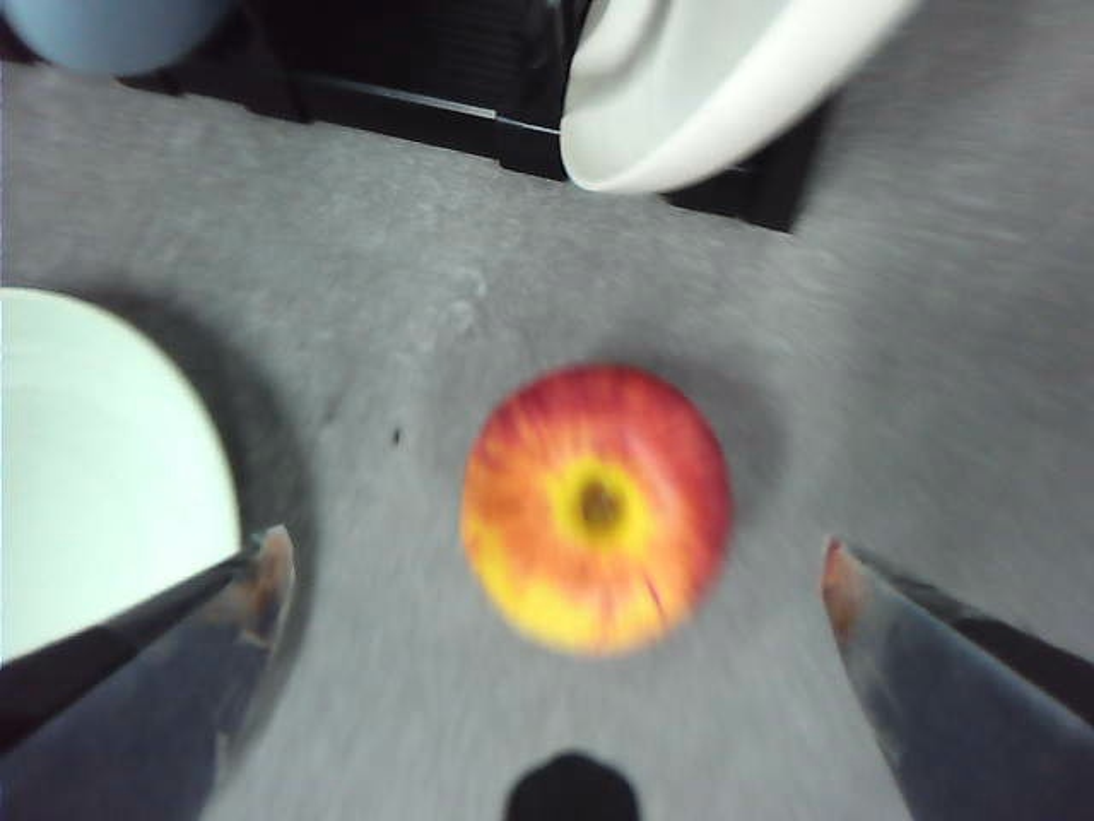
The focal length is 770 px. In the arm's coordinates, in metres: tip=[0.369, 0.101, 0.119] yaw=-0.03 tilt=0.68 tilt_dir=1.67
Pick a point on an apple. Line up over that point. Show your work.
Apple: at (597, 508)
Going straight down, the gripper lands at: (577, 578)
Offset right in the picture ≈ 0.005 m
Offset up in the picture ≈ 0.016 m
Picture right, in the arm's axes = (cos(yaw), sin(yaw)) = (cos(-0.03), sin(-0.03)) = (1.000, -0.030)
Picture up, in the arm's axes = (-sin(yaw), cos(yaw)) = (0.030, 1.000)
Move = offset right × picture right + offset up × picture up = 0.005 × (1.000, -0.030) + 0.016 × (0.030, 1.000) = (0.005, 0.016) m
Target = tip + move = (0.369, 0.101) + (0.005, 0.016) = (0.374, 0.117) m
Length of the move = √(0.005² + 0.016²) = 0.017 m
Lined up to begin with (within 0.02 m)? 0.017 < 0.02, so yes
